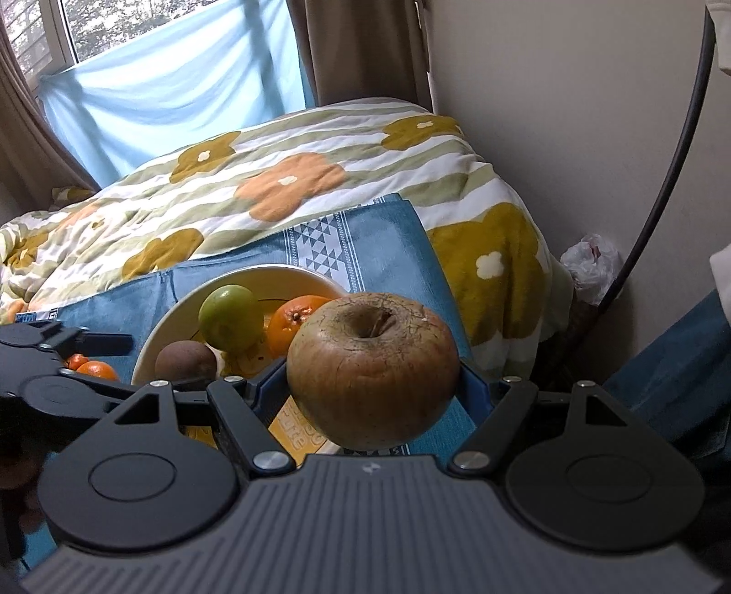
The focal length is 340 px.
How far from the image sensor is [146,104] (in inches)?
45.56

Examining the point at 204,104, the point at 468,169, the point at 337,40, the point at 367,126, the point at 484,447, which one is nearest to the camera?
the point at 484,447

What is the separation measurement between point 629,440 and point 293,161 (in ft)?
3.100

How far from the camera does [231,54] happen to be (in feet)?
3.777

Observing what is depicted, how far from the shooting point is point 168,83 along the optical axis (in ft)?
3.725

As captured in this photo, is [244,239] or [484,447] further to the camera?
[244,239]

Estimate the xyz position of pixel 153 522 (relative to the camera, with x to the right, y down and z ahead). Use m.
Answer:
(-0.033, 0.037, 0.034)

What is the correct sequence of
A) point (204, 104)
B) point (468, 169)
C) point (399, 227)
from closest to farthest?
point (399, 227) → point (468, 169) → point (204, 104)

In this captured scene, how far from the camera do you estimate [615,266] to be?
1.894 ft

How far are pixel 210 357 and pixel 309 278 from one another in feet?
0.335

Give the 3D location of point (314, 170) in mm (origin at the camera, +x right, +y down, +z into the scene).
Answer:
(-141, -286, 836)

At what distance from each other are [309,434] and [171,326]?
0.160 m

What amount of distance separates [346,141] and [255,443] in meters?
0.966

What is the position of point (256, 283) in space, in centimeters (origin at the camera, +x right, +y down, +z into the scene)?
(-10.1, 0.2, 29.2)

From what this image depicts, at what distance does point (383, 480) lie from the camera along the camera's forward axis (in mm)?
53

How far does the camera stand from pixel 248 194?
80.4 centimetres

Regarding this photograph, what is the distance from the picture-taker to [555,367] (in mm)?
621

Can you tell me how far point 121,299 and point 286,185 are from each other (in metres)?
0.541

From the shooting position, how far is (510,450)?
2.44 inches

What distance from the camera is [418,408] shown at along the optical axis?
0.104m

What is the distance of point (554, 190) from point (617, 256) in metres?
0.257

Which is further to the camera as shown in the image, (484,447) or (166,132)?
(166,132)

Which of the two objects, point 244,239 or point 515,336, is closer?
point 515,336
